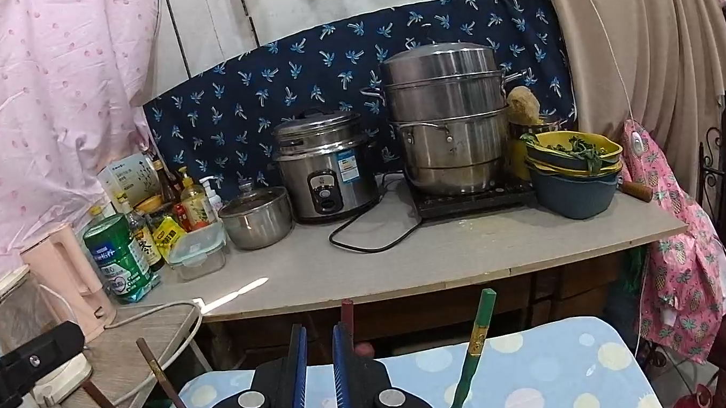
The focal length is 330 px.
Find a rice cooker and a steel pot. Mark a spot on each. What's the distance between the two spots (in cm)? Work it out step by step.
Rice cooker: pixel (323, 155), depth ≈ 76.2 cm
Steel pot: pixel (257, 218), depth ≈ 79.7 cm
Offset across the image ≈ 21.6 cm
Depth offset = 79.7 − 76.2 = 3.5 cm
Straight-line distance = √(offset across the image² + depth offset²) = √(21.6² + 3.5²) = 21.9 cm
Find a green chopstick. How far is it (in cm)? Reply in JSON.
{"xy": [487, 300], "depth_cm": 16.5}
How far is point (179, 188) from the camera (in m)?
1.006
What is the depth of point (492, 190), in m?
0.658
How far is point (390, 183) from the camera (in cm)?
101.6
